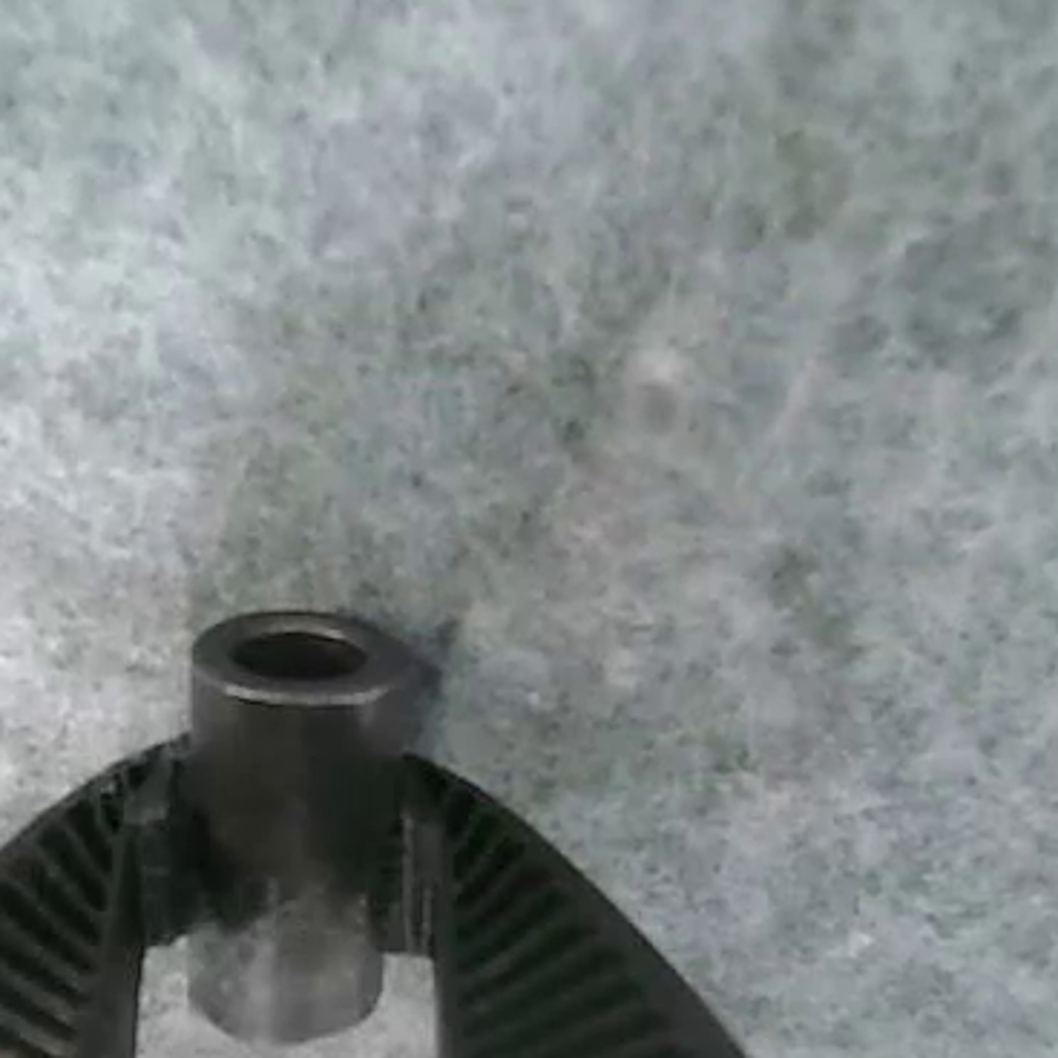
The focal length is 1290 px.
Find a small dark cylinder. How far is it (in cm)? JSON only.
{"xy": [306, 694], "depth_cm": 10.3}
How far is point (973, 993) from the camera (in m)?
0.13
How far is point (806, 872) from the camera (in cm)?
12.9
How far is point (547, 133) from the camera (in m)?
0.10
